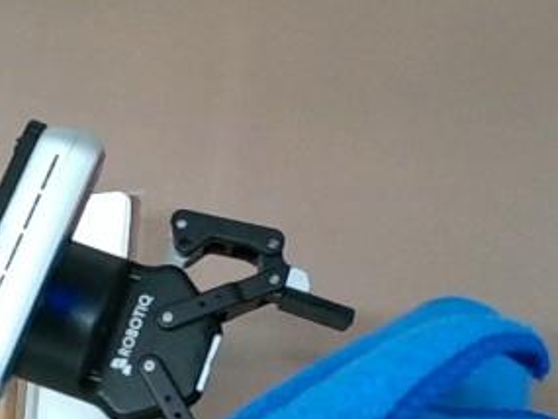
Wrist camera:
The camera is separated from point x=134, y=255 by 686 mm.
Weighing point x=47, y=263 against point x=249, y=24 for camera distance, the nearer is point x=47, y=263.
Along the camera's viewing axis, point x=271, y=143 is 641 mm out.
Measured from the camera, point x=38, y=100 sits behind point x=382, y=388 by 661 mm.
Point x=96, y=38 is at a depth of 776 mm.
